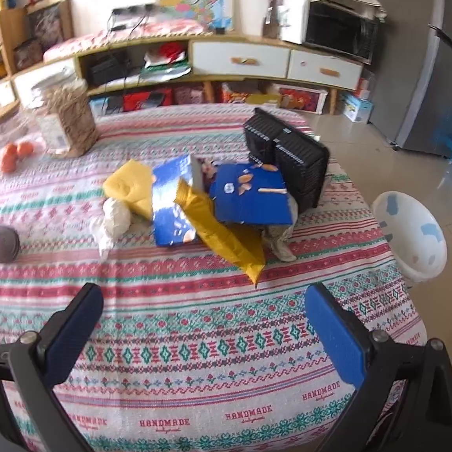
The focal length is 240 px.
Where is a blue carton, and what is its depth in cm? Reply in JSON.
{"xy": [249, 196], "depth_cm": 22.5}
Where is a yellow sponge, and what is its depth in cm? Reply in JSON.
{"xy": [128, 191], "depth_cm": 28.8}
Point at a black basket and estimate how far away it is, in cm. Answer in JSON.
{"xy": [288, 155], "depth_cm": 23.3}
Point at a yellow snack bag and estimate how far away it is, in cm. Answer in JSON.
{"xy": [225, 229], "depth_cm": 20.4}
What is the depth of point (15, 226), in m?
0.28
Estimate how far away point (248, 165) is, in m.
0.26
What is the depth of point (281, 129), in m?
0.25
